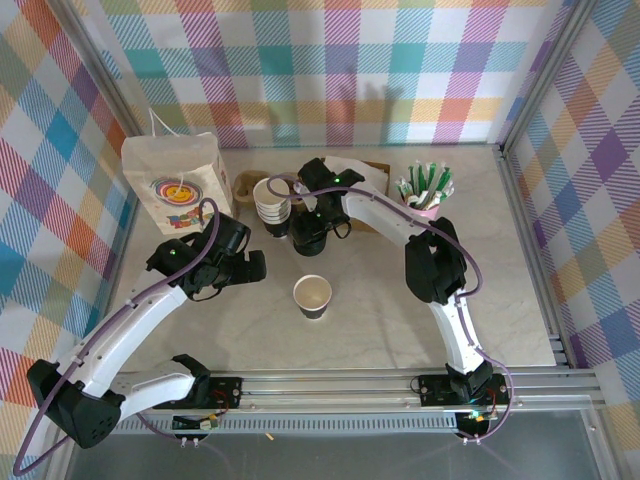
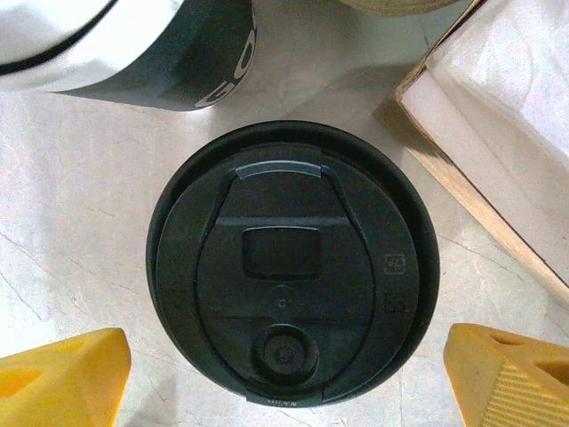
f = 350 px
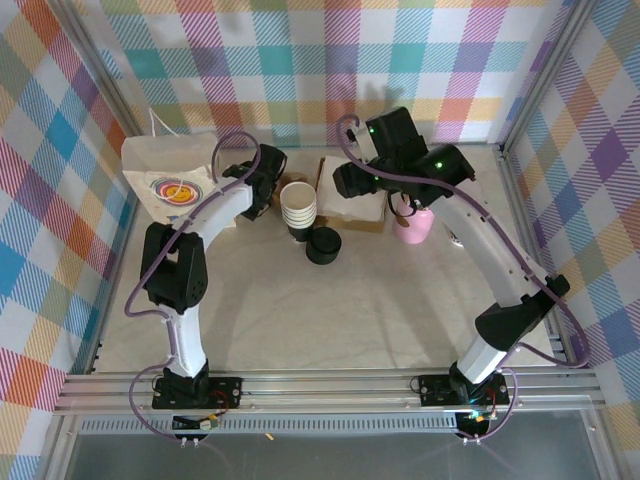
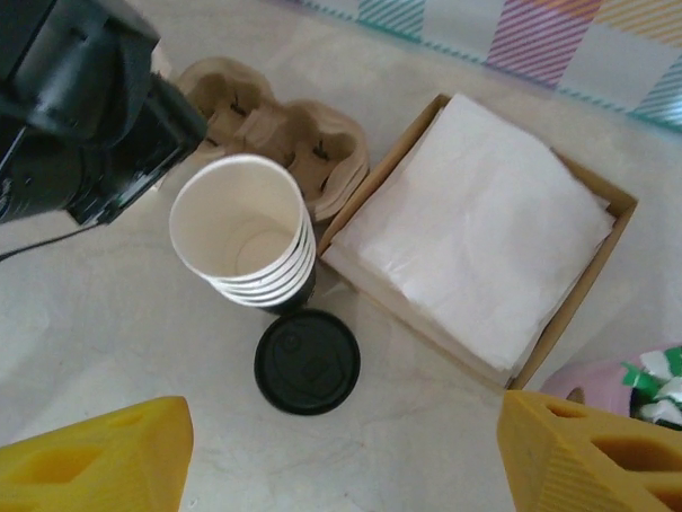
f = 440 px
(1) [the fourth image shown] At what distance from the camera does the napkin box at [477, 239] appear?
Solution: 401 mm
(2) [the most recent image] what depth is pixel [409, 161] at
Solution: 457 mm
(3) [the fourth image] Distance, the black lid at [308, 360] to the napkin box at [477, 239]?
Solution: 184 mm
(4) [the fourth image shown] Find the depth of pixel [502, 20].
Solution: 484 mm
